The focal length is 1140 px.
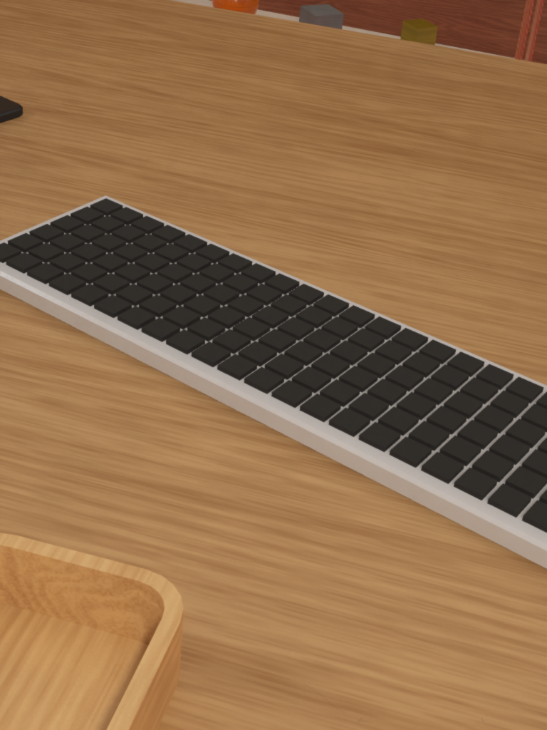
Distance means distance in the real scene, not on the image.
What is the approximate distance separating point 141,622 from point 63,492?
0.359 ft

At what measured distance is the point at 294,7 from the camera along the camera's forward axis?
352.6 centimetres

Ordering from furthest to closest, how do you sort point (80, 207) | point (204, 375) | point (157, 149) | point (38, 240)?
point (157, 149) → point (80, 207) → point (38, 240) → point (204, 375)

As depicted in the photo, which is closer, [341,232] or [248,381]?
[248,381]

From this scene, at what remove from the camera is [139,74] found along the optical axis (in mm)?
1068

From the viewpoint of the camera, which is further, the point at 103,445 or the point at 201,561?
the point at 103,445

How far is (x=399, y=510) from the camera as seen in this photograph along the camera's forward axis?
57.6cm

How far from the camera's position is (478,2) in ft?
10.93

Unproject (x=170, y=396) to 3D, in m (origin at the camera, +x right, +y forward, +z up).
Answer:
(-0.058, 0.642, -0.017)

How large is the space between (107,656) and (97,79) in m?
0.69

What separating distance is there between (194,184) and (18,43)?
1.134ft

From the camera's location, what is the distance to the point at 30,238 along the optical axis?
0.75 meters

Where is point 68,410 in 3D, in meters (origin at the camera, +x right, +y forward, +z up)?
(-0.111, 0.623, -0.025)

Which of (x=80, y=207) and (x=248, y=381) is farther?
(x=80, y=207)

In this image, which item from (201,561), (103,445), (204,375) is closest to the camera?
(201,561)

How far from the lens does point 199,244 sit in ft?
2.49

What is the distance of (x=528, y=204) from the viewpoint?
2.949 ft

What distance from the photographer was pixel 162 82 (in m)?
1.06

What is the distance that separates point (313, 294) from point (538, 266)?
190mm

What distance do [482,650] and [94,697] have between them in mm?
169

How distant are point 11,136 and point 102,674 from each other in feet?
1.87

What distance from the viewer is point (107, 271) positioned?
28.49 inches

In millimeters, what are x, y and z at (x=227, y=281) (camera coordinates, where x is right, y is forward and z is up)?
(-29, 721, 52)
